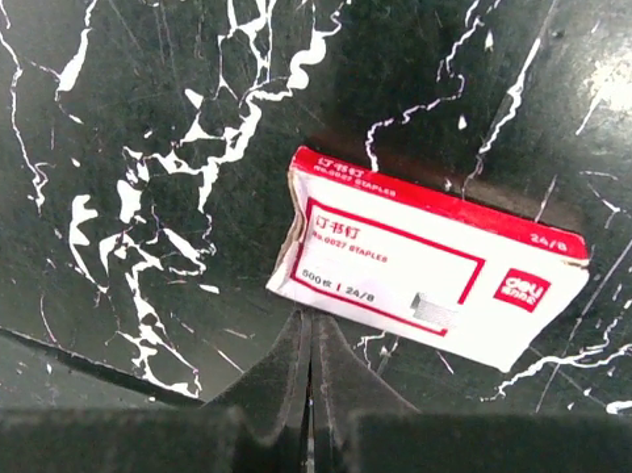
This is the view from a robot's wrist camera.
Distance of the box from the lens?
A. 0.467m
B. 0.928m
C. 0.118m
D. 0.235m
C. 0.118m

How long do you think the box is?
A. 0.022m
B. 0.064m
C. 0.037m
B. 0.064m

